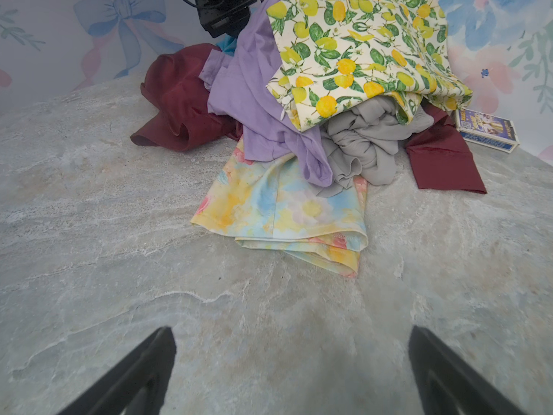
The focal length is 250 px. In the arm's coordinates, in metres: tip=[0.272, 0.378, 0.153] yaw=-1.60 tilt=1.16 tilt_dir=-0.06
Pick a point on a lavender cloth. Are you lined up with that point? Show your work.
Lavender cloth: pixel (237, 75)
Spot straight below the gripper: (275, 382)
Offset right in the image ≈ -0.063 m
Offset up in the image ≈ 0.308 m
Image right, in the arm's axes = (cos(yaw), sin(yaw)) = (cos(-1.60), sin(-1.60)) = (-0.029, -1.000)
Image up, in the arm's axes = (-sin(yaw), cos(yaw)) = (1.000, -0.029)
Move = offset right × image right + offset up × image up = -0.063 × (-0.029, -1.000) + 0.308 × (1.000, -0.029) = (0.310, 0.054) m
New position = tip + move = (0.272, 0.378) + (0.310, 0.054) = (0.582, 0.432) m
Length of the move = √(0.310² + 0.054²) = 0.315 m
Lined up (within 0.02 m)? 0.315 ≥ 0.02, so no
